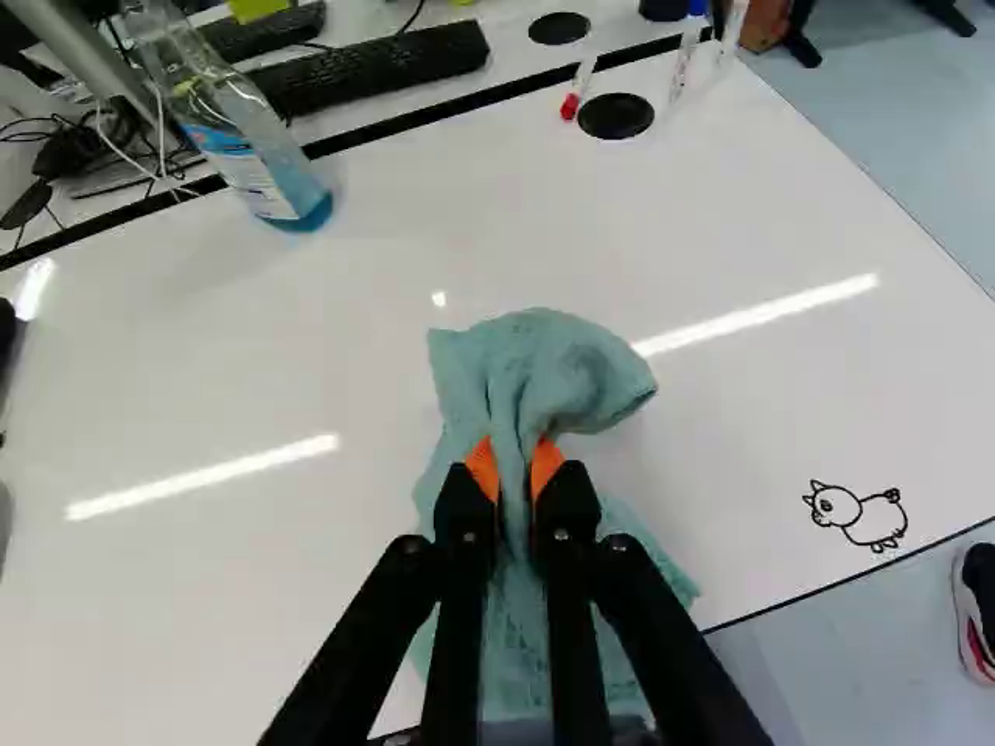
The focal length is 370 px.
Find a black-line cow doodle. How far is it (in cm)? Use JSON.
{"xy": [872, 521], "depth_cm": 24.4}
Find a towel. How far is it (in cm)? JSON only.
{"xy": [530, 373], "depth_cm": 18.7}
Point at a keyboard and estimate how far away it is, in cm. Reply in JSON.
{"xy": [308, 84], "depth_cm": 48.7}
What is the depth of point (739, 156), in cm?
39.6
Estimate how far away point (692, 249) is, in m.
0.352
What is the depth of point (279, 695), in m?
0.236
